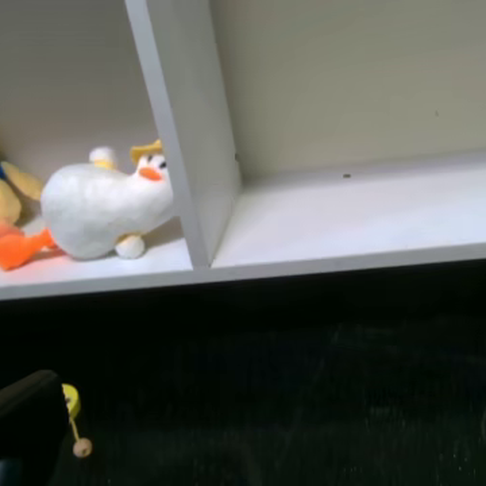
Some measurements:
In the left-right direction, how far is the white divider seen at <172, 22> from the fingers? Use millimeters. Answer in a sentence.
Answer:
The side-to-side move that centers the gripper on the white divider seen at <172, 22> is 72 millimetres to the left.
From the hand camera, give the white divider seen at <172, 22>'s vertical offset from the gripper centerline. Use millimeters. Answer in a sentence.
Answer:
Aligning the fingers with the white divider seen at <172, 22>, as seen in the wrist camera, takes a vertical move of 67 millimetres up.
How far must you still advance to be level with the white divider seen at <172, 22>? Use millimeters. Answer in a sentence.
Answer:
The approach depth from the fingertips to the white divider seen at <172, 22> is about 247 millimetres.
